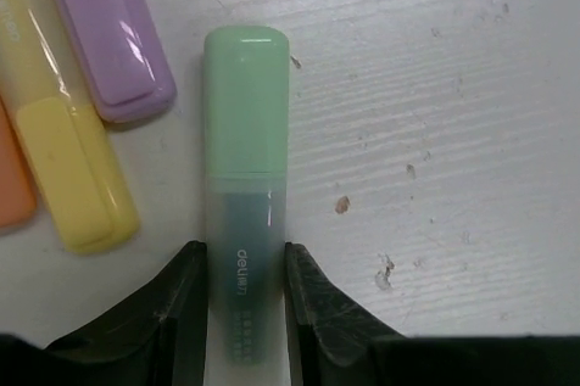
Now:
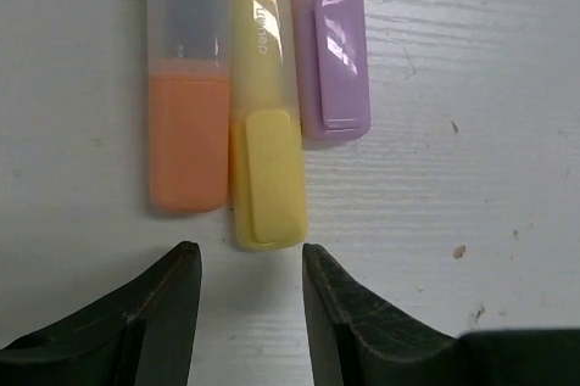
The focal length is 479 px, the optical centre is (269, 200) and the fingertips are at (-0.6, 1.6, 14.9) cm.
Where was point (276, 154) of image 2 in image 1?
[53, 150]
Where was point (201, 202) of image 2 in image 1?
[0, 218]
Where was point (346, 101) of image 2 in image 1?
[122, 71]
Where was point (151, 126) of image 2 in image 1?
out of view
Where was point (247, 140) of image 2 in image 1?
[24, 140]
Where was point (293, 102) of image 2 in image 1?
[74, 82]
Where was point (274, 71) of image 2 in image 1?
[36, 55]
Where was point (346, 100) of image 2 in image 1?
[122, 70]
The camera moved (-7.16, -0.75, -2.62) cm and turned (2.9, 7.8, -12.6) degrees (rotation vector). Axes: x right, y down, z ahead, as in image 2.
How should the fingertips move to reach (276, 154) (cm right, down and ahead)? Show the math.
Same point in image 1: (53, 150)
Lens distortion: small
Without the rotation = (53, 150) rotated by (-2.9, -7.8, 12.6) degrees = (-14, 115)
Disparity in x = -14 - 276 = -290 px
Pixels from centre = -14 - 269 = -283 px
Depth = (focal length · move right - pixels from centre · move ahead) / disparity = (479 · (-7.16) - (-283) · (-2.62)) / (-290) = (-3429.64 - 741.46) / (-290) = -4171.1 / (-290) = 14.4 cm
Right of the camera = (x - centre x) · depth / focal length = (276 - 269) · 14.4 / 479 = 0.2 cm
Down from the camera = (y - centre y) · depth / focal length = (154 - 200) · 14.4 / 479 = -1.4 cm
Offset = (right, down, depth) - fingertips = (0.2, -1.4, 14.4) - (-0.6, 1.6, 14.9) = (0.8, -3.0, -0.5) cm
Between the fingers? no
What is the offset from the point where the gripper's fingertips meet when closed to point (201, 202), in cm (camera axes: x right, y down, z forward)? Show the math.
Same point in image 1: (0, 218)
Lens distortion: small
Without the rotation = (0, 218) rotated by (-2.9, -7.8, 12.6) degrees = (-93, 173)
Disparity in x = -93 - 201 = -294 px
Pixels from centre = -93 - 269 = -362 px
Depth = (focal length · move right - pixels from centre · move ahead) / disparity = (479 · (-7.16) - (-362) · (-2.62)) / (-294) = (-3429.64 - 948.44) / (-294) = -4378.08 / (-294) = 14.9 cm
Right of the camera = (x - centre x) · depth / focal length = (201 - 269) · 14.9 / 479 = -2.1 cm
Down from the camera = (y - centre y) · depth / focal length = (202 - 200) · 14.9 / 479 = 0.1 cm
Offset = (right, down, depth) - fingertips = (-2.1, 0.1, 14.9) - (-0.6, 1.6, 14.9) = (-1.5, -1.5, 0.0) cm
Between the fingers? maybe
